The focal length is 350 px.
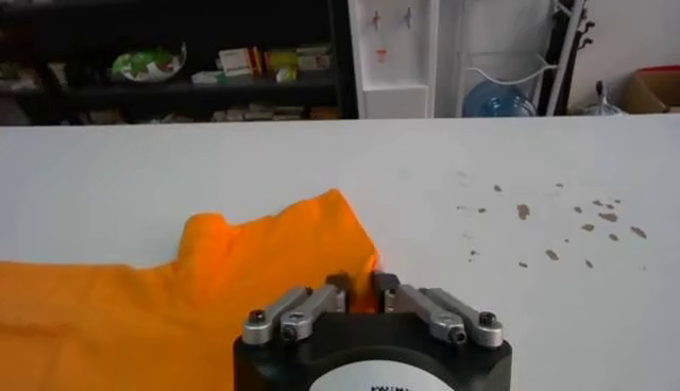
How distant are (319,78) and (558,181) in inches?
53.40

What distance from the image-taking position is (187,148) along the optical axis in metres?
0.404

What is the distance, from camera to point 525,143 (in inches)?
12.95

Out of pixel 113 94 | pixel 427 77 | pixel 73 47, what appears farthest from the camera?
pixel 73 47

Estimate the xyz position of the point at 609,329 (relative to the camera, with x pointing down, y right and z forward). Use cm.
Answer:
(7.1, 14.2, 18.4)

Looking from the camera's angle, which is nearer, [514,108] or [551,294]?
[551,294]

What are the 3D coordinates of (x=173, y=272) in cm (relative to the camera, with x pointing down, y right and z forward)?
(5.4, -12.2, 24.9)

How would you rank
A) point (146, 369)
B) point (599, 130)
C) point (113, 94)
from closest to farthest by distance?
point (146, 369) → point (599, 130) → point (113, 94)

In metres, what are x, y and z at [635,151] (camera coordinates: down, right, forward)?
(-0.040, 0.254, 0.300)

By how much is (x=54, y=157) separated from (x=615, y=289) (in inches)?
22.67

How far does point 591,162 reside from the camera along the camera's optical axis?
0.969 feet

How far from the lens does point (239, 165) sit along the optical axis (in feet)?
1.179

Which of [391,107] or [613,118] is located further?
[391,107]

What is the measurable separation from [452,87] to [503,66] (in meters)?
0.233

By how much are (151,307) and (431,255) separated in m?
0.192

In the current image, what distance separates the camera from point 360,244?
0.823ft

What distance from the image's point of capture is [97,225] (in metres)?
0.309

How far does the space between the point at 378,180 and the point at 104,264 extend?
232 mm

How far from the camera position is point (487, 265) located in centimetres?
22.6

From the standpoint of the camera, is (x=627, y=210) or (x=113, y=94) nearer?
(x=627, y=210)

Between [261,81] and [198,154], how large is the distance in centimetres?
126.3

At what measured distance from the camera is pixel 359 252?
0.246m

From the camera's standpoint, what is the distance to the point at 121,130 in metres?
0.470
